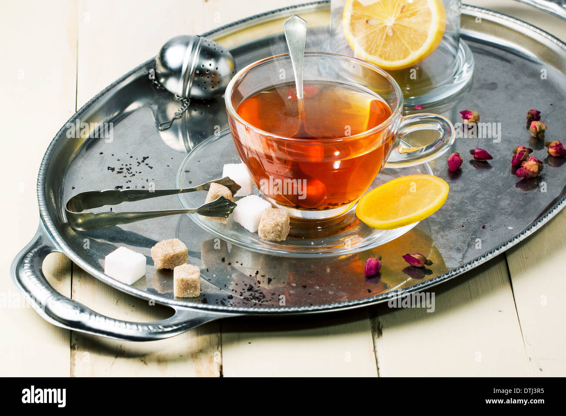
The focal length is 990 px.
(1) How far is the glass teacup at (325,132) to the silver tongs at (138,216)?
Solution: 4.4 in
(2) How far is the lemon slice at (402,201) to the glass saucer at (300,229)?
Solution: 2.3 in
(3) How far is point (493,55) to the tea infuser ball at (193,69)?
Solution: 8.3 in
(4) How far is point (323,246) to point (523,279)?
Solution: 4.3 in
